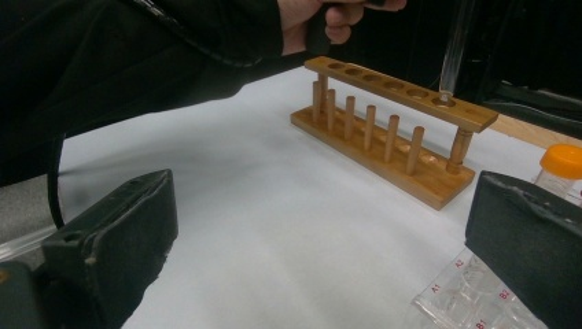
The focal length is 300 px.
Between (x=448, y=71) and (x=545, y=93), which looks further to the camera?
(x=545, y=93)

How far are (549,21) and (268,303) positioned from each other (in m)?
2.188

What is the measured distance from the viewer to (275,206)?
313 millimetres

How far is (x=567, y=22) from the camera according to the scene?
1.580 m

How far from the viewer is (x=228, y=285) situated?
24.3 cm

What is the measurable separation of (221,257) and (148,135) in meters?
0.263

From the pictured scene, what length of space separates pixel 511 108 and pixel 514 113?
4.9 cm

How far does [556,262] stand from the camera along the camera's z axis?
0.063 metres

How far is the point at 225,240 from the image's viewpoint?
0.280 metres

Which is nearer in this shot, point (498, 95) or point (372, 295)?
point (372, 295)

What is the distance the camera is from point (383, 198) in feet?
1.032

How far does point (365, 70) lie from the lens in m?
0.375

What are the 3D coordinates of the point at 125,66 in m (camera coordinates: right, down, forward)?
(-0.133, -0.080, 0.241)

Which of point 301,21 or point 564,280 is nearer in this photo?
point 564,280

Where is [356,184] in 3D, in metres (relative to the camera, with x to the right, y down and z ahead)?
(0.074, 0.021, 0.334)

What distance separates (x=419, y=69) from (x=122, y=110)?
1520mm

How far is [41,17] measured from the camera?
0.215 meters
